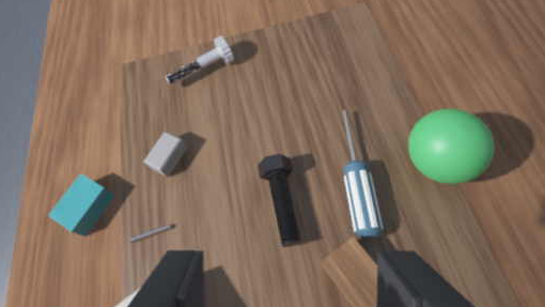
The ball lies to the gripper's right.
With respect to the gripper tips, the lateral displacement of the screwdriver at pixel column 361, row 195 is 0.068 m to the right.
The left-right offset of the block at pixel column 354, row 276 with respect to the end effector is 0.055 m to the right.
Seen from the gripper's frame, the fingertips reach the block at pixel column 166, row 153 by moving 0.093 m to the left, 0.005 m up and 0.207 m forward.
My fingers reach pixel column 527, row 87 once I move 0.226 m to the right, 0.063 m up and 0.221 m forward.
